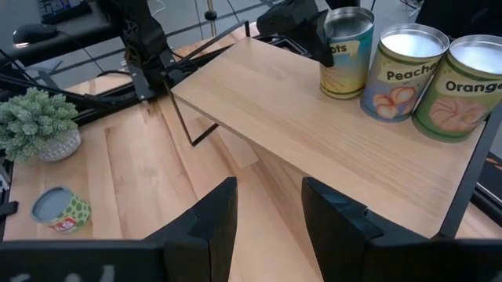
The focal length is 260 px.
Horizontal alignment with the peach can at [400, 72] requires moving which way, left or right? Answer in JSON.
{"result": "right"}
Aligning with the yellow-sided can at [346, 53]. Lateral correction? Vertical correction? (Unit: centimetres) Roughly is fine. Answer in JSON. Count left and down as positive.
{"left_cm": -11, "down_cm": -5}
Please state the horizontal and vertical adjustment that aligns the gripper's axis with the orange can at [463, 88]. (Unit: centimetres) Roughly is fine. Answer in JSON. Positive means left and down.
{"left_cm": -20, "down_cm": -2}
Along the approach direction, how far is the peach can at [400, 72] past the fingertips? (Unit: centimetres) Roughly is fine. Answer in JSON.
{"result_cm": 19}
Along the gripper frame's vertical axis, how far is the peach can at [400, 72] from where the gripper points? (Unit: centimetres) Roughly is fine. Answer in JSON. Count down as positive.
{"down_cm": -3}
